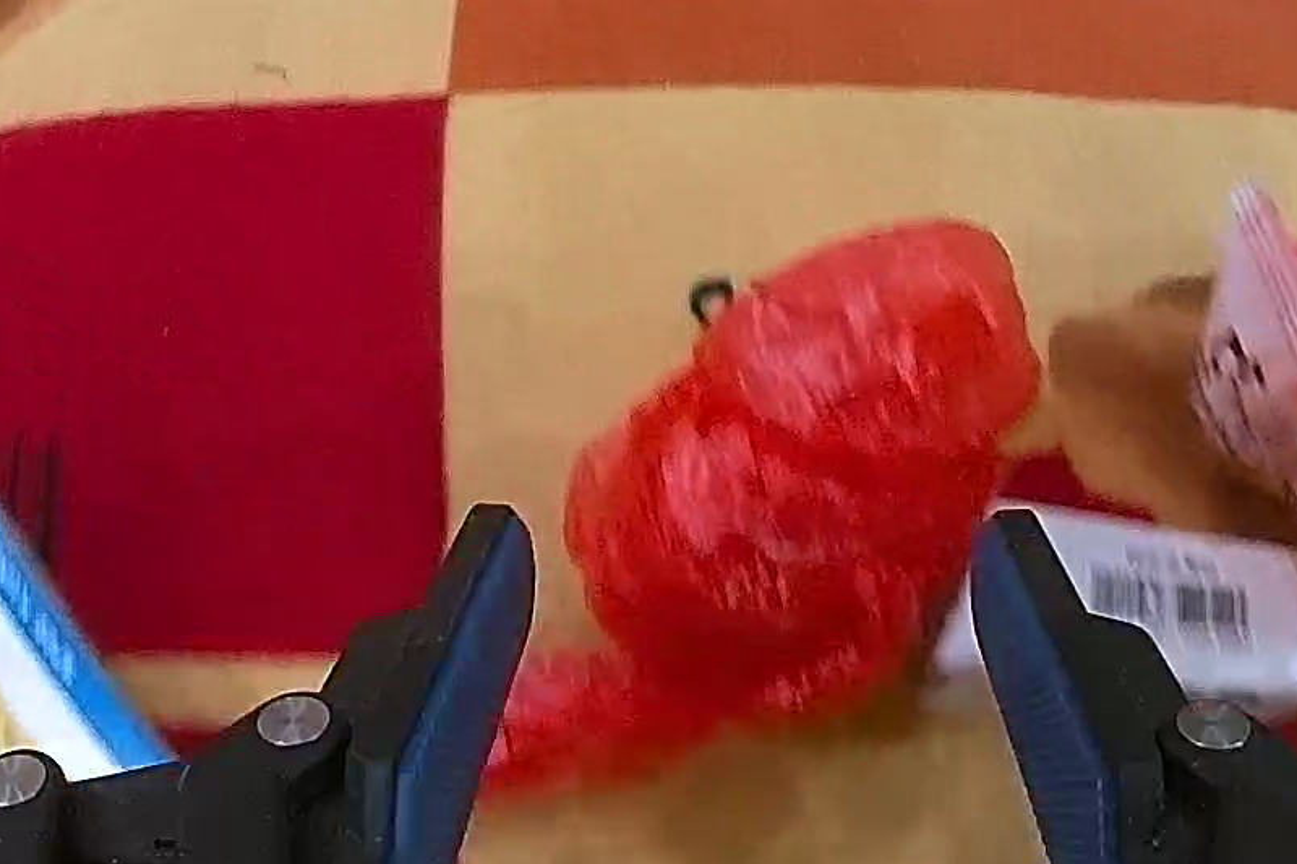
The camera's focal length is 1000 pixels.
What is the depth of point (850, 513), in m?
0.137
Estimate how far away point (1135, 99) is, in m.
0.252
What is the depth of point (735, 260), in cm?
20.4
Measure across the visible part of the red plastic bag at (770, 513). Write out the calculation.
Actual size ≈ 8.5 cm
Edges: (675, 753), (883, 230)
Size in the image = √((883 - 675)² + (753 - 230)²) = 563 px
